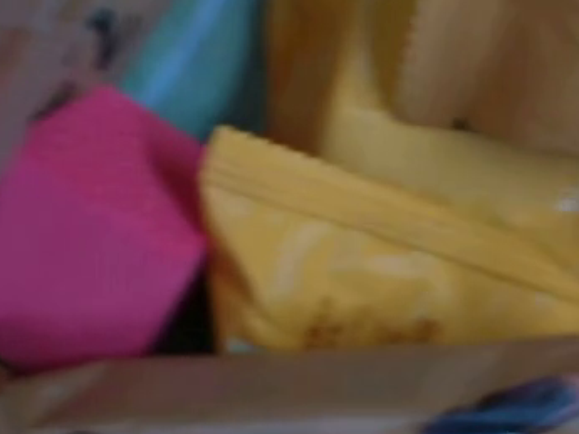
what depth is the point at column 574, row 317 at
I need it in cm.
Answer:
Roughly 18.2 centimeters from the viewpoint.
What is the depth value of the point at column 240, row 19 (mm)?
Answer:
Depth: 231 millimeters.
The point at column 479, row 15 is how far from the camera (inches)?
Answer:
The depth is 7.2 inches.
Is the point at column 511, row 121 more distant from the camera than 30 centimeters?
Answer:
No
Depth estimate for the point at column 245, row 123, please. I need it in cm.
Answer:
23.2 centimeters or so.
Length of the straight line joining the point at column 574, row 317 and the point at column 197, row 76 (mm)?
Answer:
I'd say 102 millimeters.
